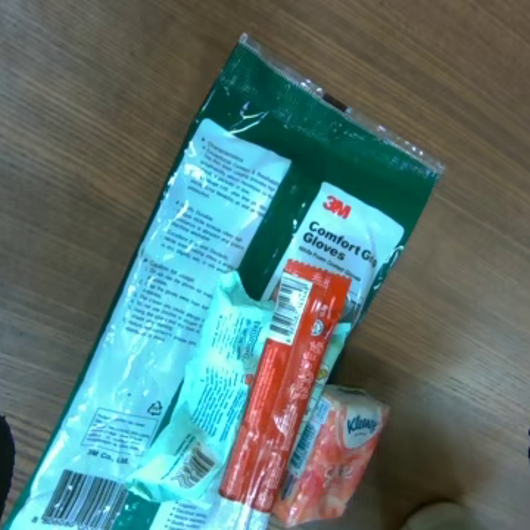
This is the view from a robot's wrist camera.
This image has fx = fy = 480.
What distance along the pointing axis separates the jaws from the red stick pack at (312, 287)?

0.131m.

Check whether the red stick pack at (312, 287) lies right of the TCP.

Yes.

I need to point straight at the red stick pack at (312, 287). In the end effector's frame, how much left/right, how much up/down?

Right by 0.015m, then down by 0.038m.

